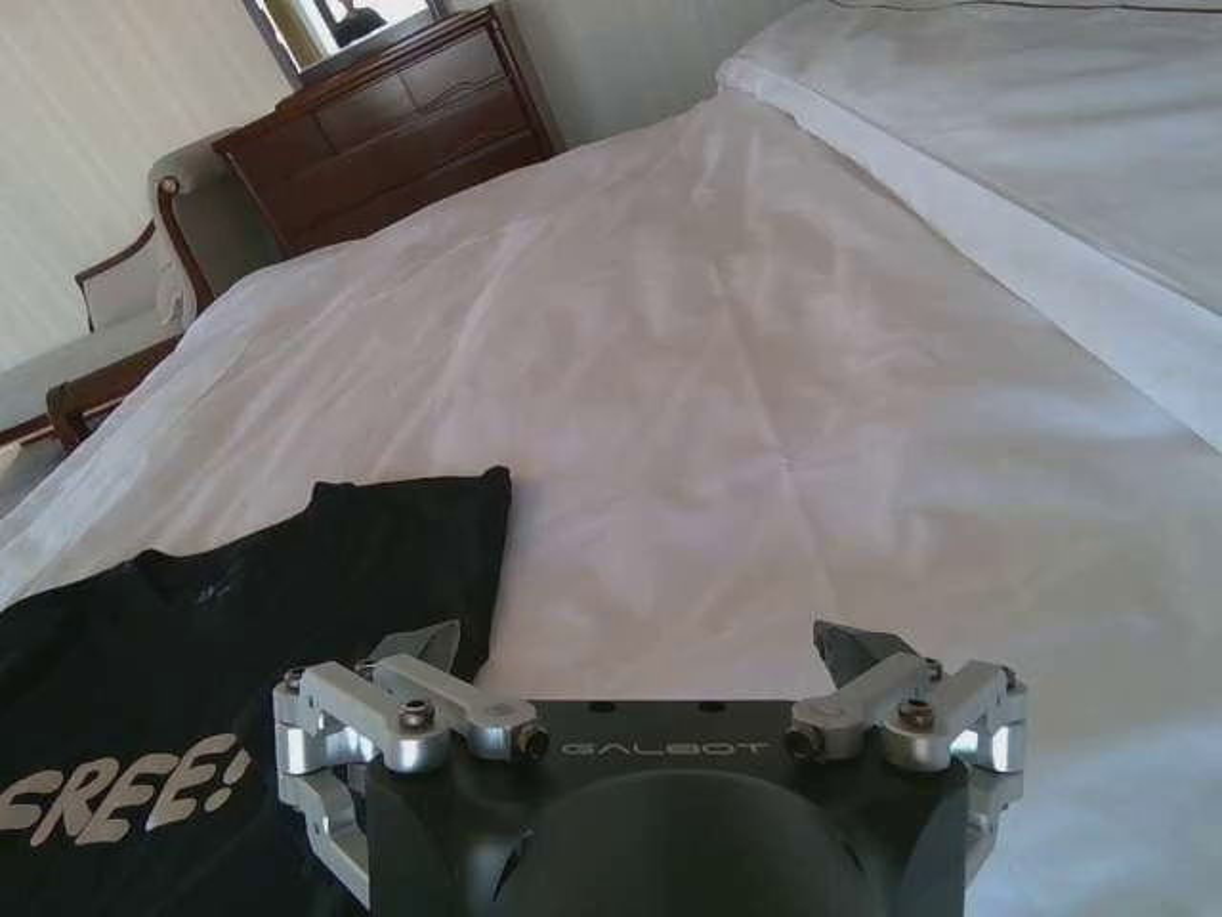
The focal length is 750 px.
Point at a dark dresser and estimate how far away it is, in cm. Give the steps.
Position in the image: (426, 119)
Opposite edges: (250, 192), (521, 77)
Span in the image = √((521 - 250)² + (192 - 77)²) = 294 px
Actual span ≈ 112.5 cm
Distance from the camera = focal length · actual span / span in the image = 750 · 112.5 / 294 = 287.0 cm
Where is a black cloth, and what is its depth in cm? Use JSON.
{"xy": [159, 654], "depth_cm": 50.5}
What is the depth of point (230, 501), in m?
0.66
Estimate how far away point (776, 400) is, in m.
0.47
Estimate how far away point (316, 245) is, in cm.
293.5
